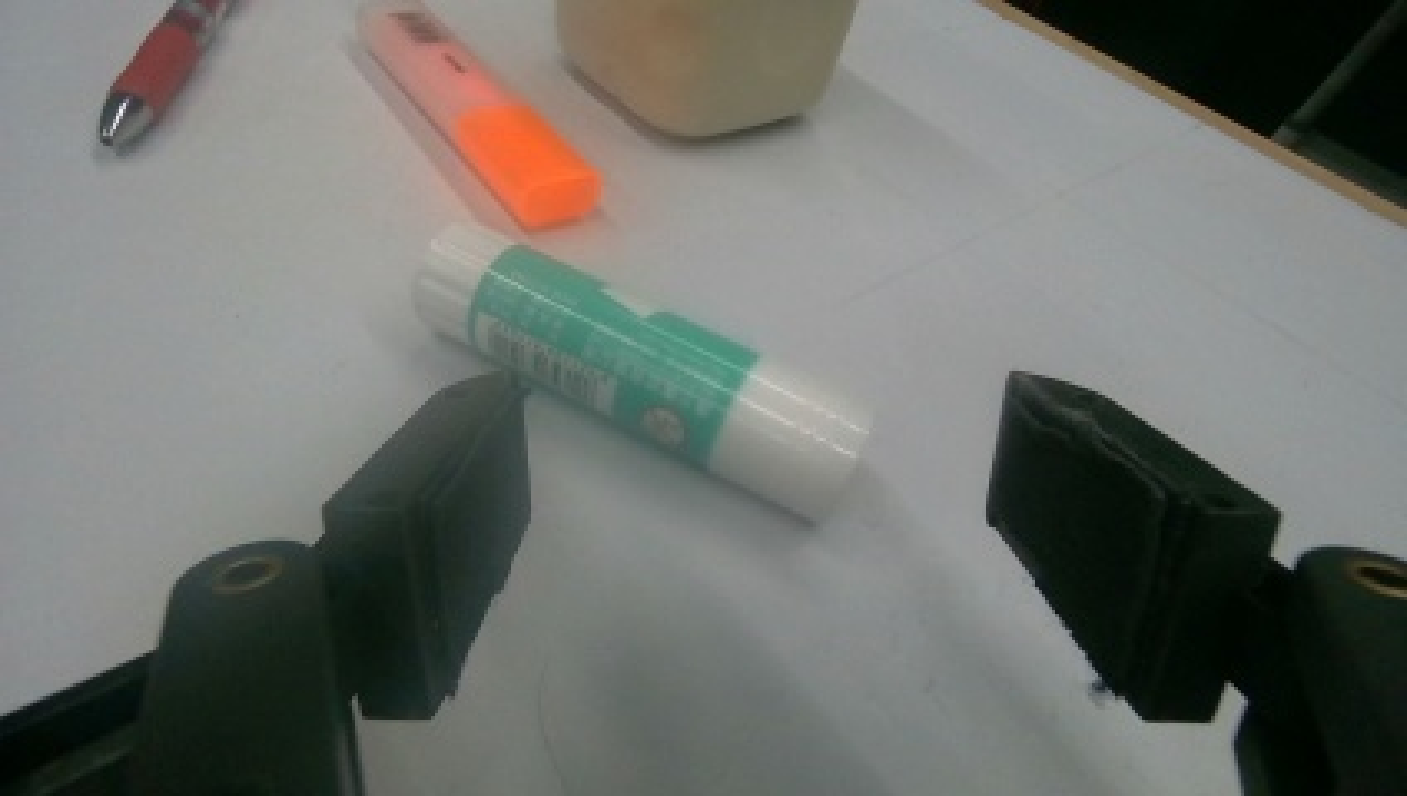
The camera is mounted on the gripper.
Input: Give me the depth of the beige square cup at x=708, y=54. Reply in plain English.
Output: In camera coordinates, the beige square cup at x=708, y=54 has a depth of 21.2 cm.
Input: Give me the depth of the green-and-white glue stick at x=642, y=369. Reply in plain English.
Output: In camera coordinates, the green-and-white glue stick at x=642, y=369 has a depth of 13.9 cm.
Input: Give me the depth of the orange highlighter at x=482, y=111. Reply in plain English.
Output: In camera coordinates, the orange highlighter at x=482, y=111 has a depth of 20.1 cm.
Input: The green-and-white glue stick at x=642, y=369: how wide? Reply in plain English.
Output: The green-and-white glue stick at x=642, y=369 measures 2.3 cm across.
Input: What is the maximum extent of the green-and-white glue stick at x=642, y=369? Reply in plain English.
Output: The estimated length of the green-and-white glue stick at x=642, y=369 is 9.6 cm.
